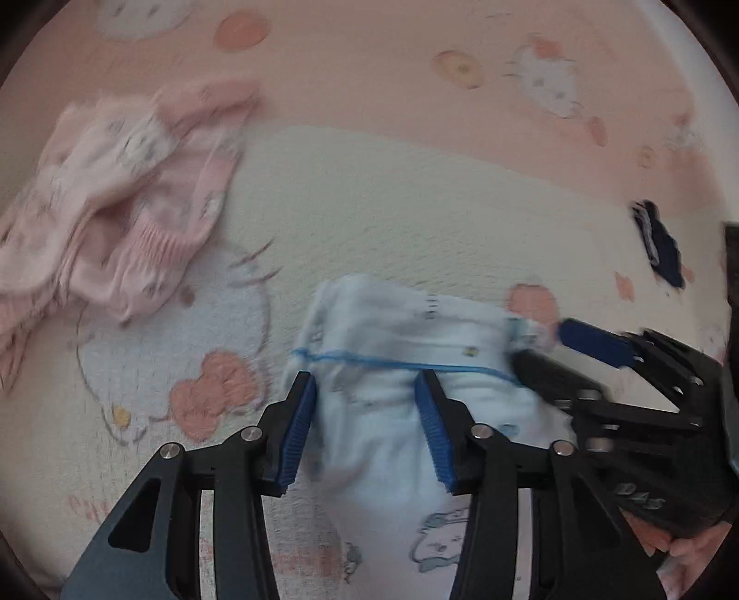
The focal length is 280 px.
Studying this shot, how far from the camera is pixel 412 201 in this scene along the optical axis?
7.02 inches

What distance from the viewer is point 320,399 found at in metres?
0.117

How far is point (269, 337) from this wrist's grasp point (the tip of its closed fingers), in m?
0.052

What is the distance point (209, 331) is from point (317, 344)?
0.058 metres

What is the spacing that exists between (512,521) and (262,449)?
67 mm

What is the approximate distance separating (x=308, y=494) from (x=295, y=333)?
0.273ft

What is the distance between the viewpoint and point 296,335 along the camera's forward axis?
0.451 ft

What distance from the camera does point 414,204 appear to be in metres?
0.178

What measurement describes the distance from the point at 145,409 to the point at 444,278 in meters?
0.185

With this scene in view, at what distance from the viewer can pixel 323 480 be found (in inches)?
4.35

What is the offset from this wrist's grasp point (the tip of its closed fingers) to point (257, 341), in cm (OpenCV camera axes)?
(-5.4, -1.7, 0.3)

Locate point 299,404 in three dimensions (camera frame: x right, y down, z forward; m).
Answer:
(-0.023, 0.034, 0.093)

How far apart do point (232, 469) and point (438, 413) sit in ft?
0.222

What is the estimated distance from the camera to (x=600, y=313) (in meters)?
0.201

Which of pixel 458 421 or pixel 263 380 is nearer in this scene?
pixel 458 421

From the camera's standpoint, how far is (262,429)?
0.076m

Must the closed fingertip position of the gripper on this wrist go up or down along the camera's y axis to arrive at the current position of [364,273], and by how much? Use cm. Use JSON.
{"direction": "up", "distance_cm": 5.3}

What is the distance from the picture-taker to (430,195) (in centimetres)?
18.4

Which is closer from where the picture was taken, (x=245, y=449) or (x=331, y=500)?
(x=245, y=449)

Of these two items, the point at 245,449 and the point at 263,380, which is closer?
the point at 245,449

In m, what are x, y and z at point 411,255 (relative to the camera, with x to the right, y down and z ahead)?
(0.027, -0.030, 0.164)

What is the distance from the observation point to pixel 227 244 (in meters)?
0.139

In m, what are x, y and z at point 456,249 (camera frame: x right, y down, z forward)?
(0.057, -0.036, 0.173)

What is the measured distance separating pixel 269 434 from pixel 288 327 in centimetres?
7.0

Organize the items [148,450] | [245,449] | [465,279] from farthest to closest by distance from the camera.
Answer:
1. [465,279]
2. [148,450]
3. [245,449]

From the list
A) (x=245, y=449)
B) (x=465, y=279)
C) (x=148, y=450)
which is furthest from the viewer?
(x=465, y=279)

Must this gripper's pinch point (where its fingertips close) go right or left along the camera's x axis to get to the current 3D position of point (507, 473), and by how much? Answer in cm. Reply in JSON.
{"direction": "right", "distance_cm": 3.7}
